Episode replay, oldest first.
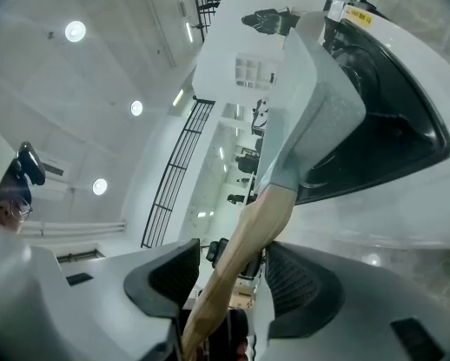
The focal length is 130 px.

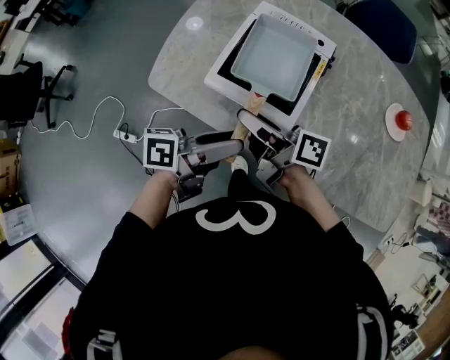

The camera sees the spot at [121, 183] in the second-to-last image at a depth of 14.4 ft.
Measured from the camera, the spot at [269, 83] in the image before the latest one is 11.2 ft away.
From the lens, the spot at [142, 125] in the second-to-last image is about 16.3 ft away.
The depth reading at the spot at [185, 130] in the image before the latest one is 16.6 ft.
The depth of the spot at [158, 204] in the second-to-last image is 14.3 ft.
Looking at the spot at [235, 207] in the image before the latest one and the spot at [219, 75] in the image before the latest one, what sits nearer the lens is the spot at [219, 75] in the image before the latest one.
